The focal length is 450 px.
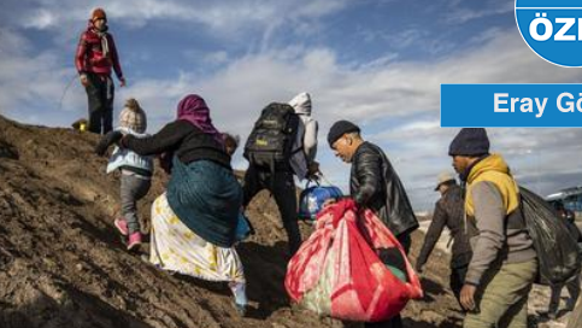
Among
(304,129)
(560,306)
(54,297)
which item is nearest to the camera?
(54,297)

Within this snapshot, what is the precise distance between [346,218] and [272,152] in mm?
1407

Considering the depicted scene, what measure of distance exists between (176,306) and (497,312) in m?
2.50

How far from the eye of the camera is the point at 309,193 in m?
4.66

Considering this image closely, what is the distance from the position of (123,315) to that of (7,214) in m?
1.78

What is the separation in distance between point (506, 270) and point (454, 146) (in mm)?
959

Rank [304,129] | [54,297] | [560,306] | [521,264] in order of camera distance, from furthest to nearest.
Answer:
[560,306], [304,129], [521,264], [54,297]

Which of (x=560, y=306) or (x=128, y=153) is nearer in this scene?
(x=128, y=153)

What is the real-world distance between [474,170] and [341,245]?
1.09 m

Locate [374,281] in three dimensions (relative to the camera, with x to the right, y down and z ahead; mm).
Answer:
(605, 874, 3339)

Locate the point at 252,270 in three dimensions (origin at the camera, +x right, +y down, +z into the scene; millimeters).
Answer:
(-490, 1346, 5506)

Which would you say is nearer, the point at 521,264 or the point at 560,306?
the point at 521,264

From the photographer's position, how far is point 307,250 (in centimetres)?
363

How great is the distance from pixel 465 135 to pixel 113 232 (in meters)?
3.68

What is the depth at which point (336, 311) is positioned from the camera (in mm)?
3347

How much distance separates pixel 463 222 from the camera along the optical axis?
157 inches

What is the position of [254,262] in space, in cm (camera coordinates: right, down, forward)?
(-49, 131, 582)

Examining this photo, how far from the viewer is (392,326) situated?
12.7 ft

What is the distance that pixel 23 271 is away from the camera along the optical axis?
2.71 meters

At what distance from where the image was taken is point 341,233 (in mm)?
3498

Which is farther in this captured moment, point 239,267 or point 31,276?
point 239,267

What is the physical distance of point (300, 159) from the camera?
4859mm

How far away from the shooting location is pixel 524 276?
10.9 ft
